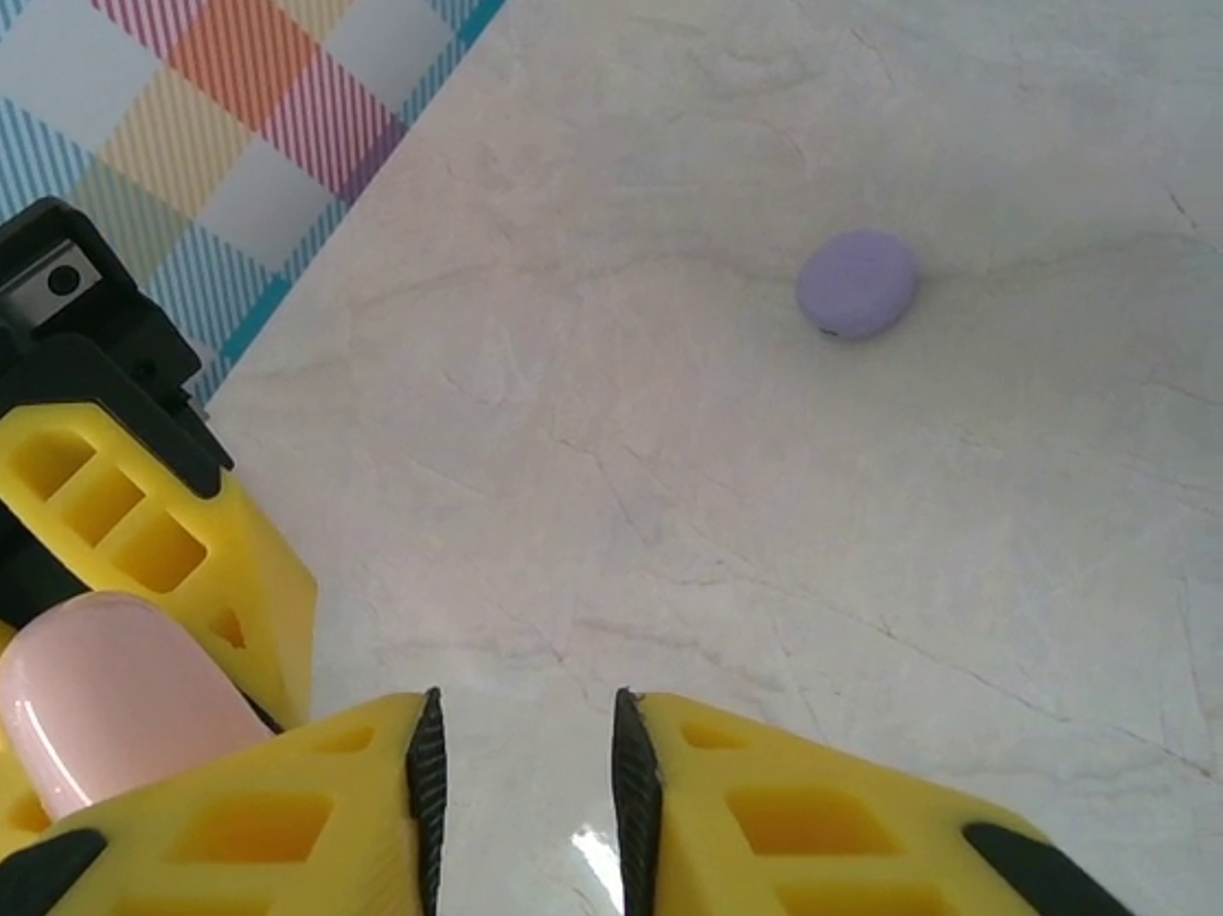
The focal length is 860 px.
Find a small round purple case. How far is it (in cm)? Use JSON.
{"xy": [855, 290], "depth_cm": 36.4}
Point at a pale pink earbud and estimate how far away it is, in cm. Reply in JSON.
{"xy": [115, 702], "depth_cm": 9.9}
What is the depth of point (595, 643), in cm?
39.4
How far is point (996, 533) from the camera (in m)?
0.31
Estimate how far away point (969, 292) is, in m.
0.35
